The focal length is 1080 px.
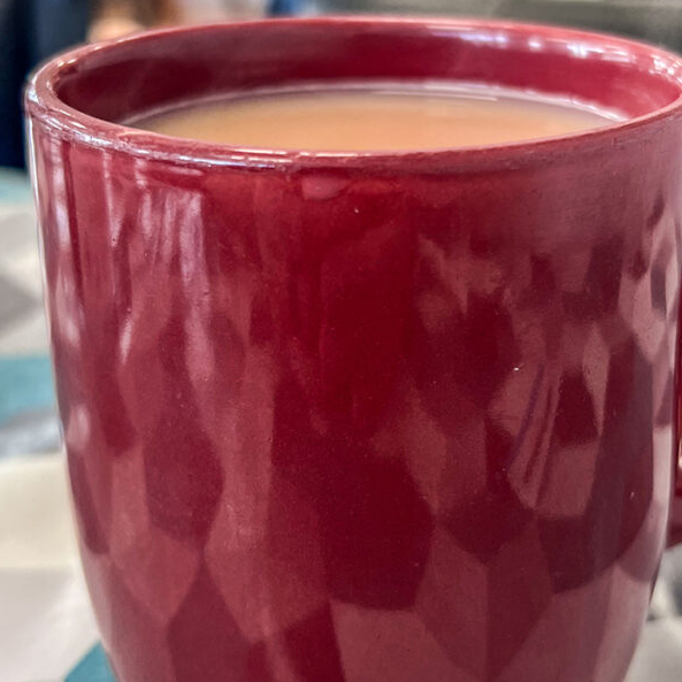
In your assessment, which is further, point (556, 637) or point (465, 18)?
point (465, 18)

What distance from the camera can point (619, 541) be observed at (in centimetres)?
21

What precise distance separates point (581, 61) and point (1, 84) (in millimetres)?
557

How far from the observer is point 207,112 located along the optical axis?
0.28 metres

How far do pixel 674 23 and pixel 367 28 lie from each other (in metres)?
0.33

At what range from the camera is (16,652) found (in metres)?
0.28

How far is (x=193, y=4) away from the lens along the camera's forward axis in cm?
459

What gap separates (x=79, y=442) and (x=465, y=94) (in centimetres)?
14

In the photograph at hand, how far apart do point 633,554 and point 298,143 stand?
0.12 m

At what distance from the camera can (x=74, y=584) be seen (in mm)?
309

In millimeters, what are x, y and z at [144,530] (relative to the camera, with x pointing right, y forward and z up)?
(-37, 208, -35)

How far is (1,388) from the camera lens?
41 cm

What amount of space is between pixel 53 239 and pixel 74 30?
0.56 meters

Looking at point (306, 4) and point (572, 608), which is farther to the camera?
point (306, 4)

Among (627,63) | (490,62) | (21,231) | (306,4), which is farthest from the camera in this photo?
(306,4)

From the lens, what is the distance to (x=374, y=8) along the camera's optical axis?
664mm

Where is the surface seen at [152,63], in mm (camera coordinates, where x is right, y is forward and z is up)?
(-45, 256, 67)

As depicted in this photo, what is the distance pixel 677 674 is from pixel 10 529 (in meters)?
0.19

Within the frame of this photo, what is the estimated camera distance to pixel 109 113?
0.25m

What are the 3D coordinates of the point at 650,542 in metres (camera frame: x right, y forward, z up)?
(0.06, 0.23, -0.04)

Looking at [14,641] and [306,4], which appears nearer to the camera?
[14,641]

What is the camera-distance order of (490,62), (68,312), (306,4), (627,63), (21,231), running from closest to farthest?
(68,312), (627,63), (490,62), (21,231), (306,4)

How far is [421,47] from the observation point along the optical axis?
11.2 inches
